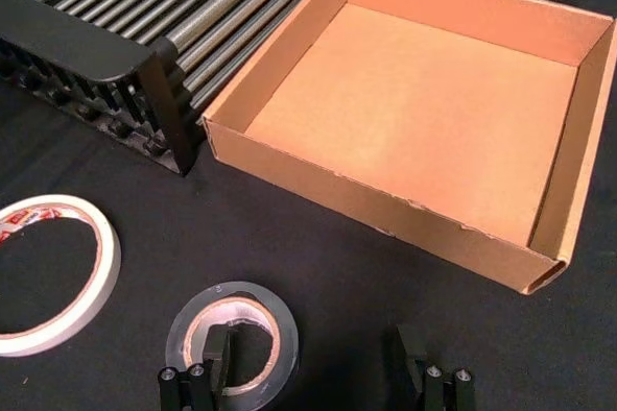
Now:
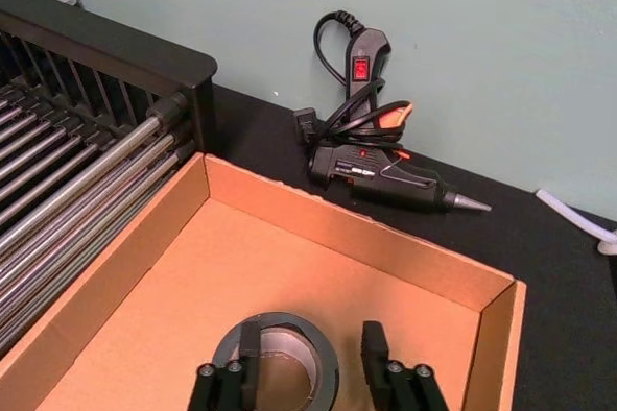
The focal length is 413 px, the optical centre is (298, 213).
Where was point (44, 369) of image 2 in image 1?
[261, 86]
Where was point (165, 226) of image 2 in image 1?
[323, 11]
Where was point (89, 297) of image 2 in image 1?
[285, 42]
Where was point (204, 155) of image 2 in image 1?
out of view
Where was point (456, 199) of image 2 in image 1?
out of view
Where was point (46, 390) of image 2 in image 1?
[259, 107]
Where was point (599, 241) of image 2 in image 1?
out of view
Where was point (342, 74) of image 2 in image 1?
out of view
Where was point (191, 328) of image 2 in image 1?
[351, 77]
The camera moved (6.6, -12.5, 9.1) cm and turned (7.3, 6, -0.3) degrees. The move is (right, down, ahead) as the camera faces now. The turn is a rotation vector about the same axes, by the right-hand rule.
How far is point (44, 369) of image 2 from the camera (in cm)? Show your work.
In image 1: (261, 86)
Lens distortion: small
Without the rotation = (261, 86) rotated by (-7.3, -6, 0.3) degrees = (219, 140)
Parallax in y = 140 − 369 = -229 px
Pixels from centre = 140 − 213 = -73 px
Depth = (focal length × move down − pixels from centre × move ahead) ÷ parallax = (413 × (-12.5) − (-73) × 9.1) ÷ (-229) = (-5162.5 − (-664.3)) ÷ (-229) = -4498.2 ÷ (-229) = 19.6 cm
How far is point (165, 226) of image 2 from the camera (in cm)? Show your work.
In image 1: (323, 11)
Lens distortion: small
Without the rotation = (323, 11) rotated by (-7.3, -6, 0.3) degrees = (280, 73)
Parallax in y = 73 − 226 = -153 px
Pixels from centre = 73 − 213 = -140 px
Depth = (focal length × move down − pixels from centre × move ahead) ÷ parallax = (413 × (-12.5) − (-140) × 9.1) ÷ (-153) = (-5162.5 − (-1274)) ÷ (-153) = -3888.5 ÷ (-153) = 25.4 cm
